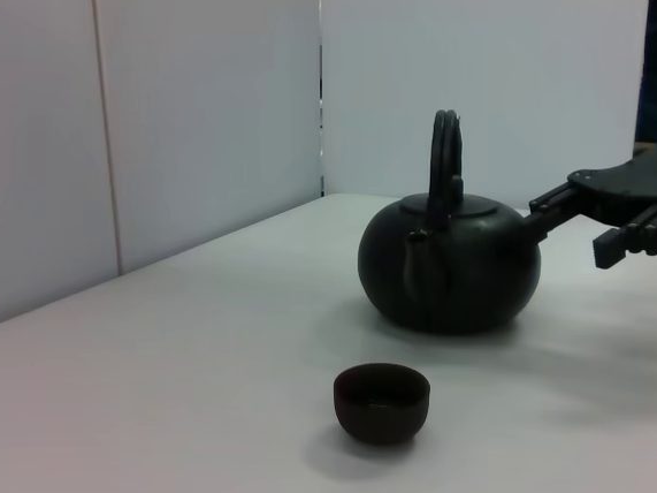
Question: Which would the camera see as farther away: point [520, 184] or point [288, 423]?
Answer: point [520, 184]

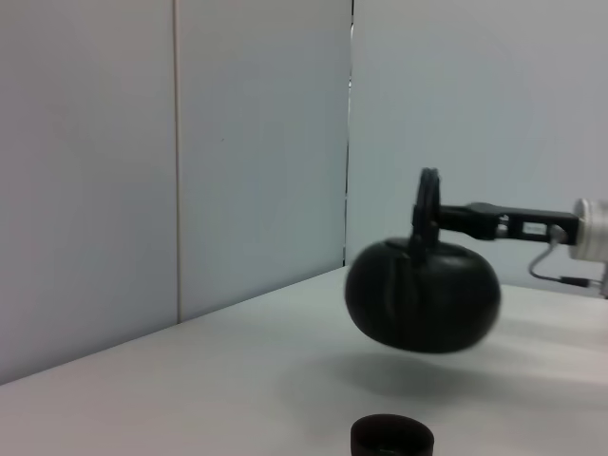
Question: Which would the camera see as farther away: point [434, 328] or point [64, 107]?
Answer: point [64, 107]

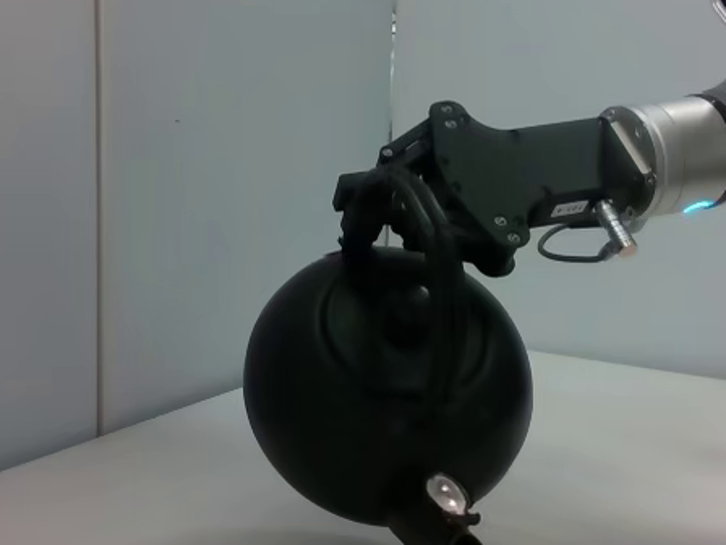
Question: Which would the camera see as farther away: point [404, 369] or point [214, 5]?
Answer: point [214, 5]

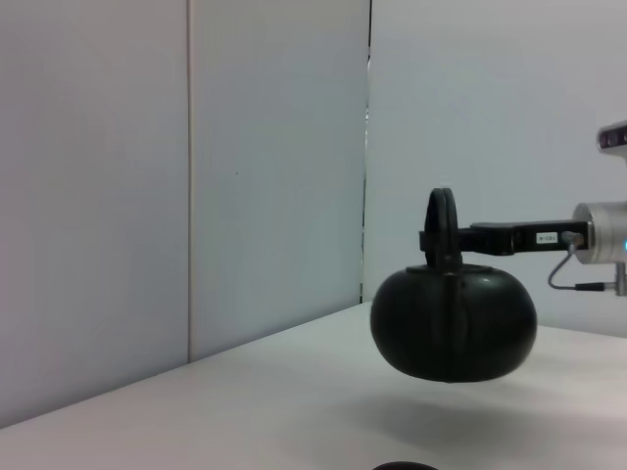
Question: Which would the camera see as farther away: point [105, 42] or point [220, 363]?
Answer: point [220, 363]

